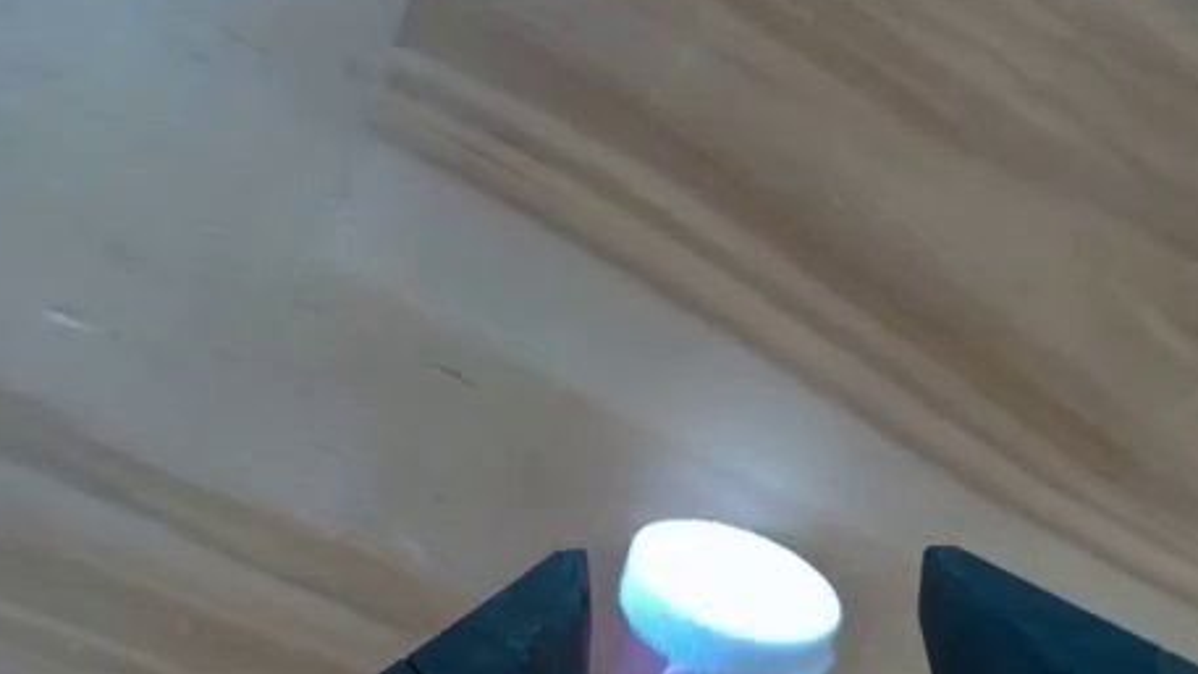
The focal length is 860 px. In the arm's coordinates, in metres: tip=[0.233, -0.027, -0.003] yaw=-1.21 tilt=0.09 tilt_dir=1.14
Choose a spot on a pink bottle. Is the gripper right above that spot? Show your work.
Pink bottle: at (732, 607)
Going straight down, the gripper lands at: (771, 582)
Error right in the picture ≈ -0.004 m
Error up in the picture ≈ 0.000 m
Picture right, in the arm's axes = (cos(yaw), sin(yaw)) = (cos(-1.21), sin(-1.21)) = (0.353, -0.936)
Picture up, in the arm's axes = (-sin(yaw), cos(yaw)) = (0.936, 0.353)
Move = error right * picture right + error up * picture up = -0.004 * (0.353, -0.936) + 0.000 * (0.936, 0.353) = (-0.001, 0.004) m
New position = tip + move = (0.233, -0.027) + (-0.001, 0.004) = (0.232, -0.023) m
Length of the move = sqrt((-0.001)^2 + 0.004^2) = 0.004 m
Lined up (within 0.02 m)? 0.004 < 0.02, so yes
